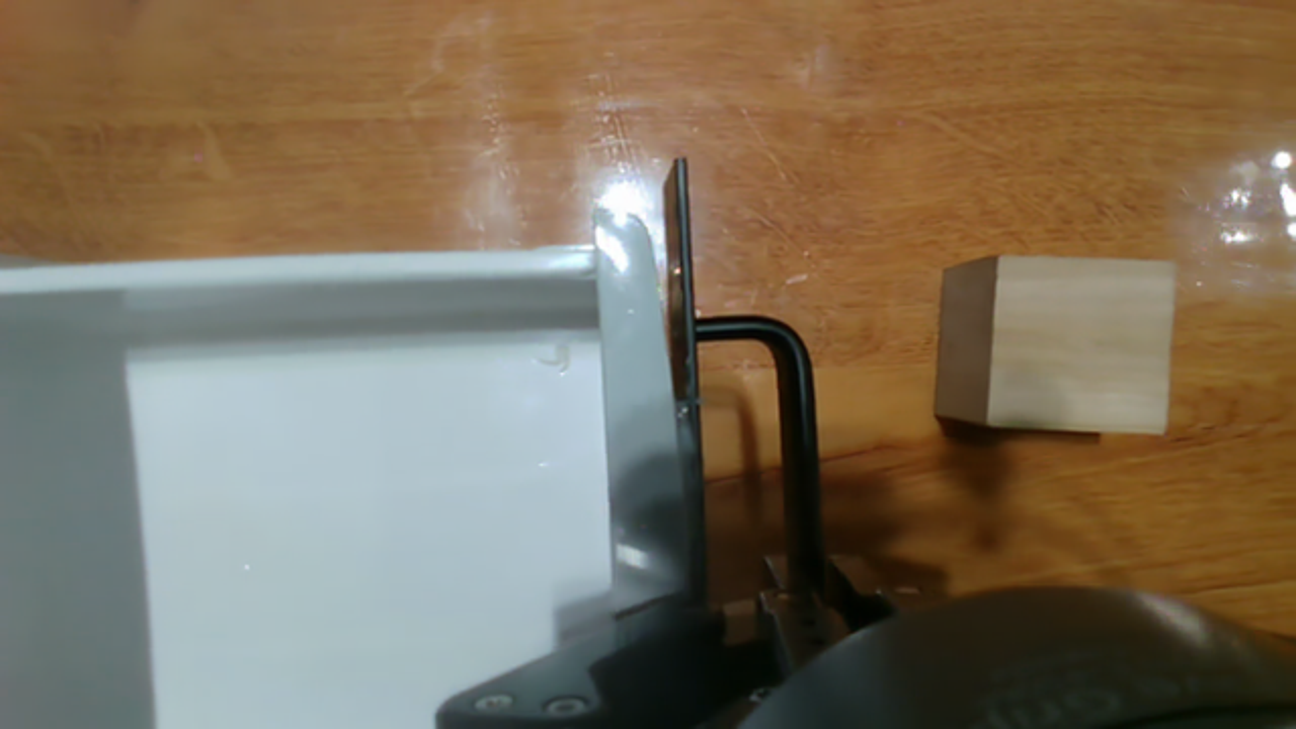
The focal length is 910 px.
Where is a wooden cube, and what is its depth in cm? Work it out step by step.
Location: (1056, 322)
Edge pixels: (1052, 427), (1058, 258)
Size in the image = √((1058 − 1052)² + (427 − 258)²) = 169 px
True size ≈ 5.7 cm
Depth = focal length × true size ÷ size in the image = 910 × 5.7 ÷ 169 = 30.7 cm
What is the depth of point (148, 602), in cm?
25.4
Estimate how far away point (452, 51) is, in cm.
35.7
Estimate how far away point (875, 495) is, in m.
0.366
